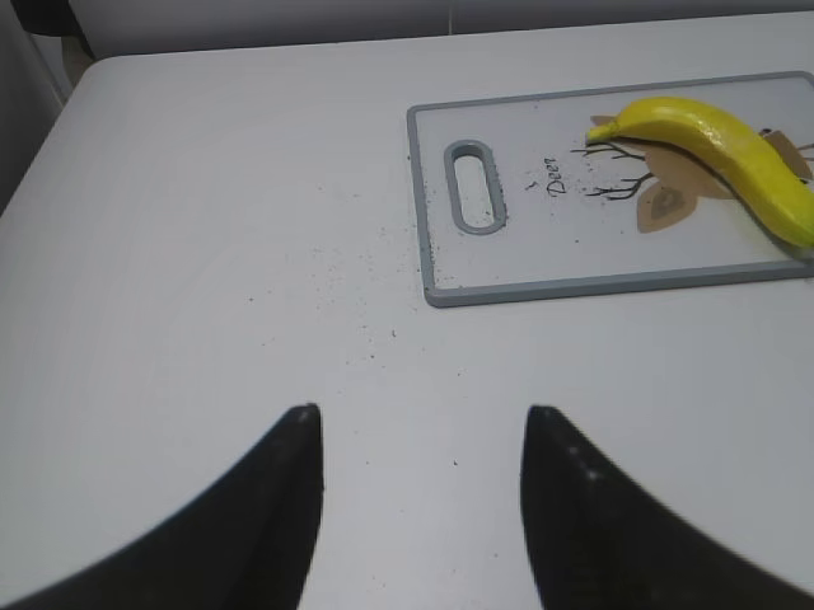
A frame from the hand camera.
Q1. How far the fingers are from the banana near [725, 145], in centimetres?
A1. 43.0cm

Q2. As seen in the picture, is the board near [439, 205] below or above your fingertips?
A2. above

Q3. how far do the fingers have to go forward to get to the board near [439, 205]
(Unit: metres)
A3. 0.368m

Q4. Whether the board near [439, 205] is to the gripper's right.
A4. yes

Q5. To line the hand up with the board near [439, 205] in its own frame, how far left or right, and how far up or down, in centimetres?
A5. right by 1.8cm, then down by 3.6cm

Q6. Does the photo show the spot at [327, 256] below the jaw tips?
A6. no

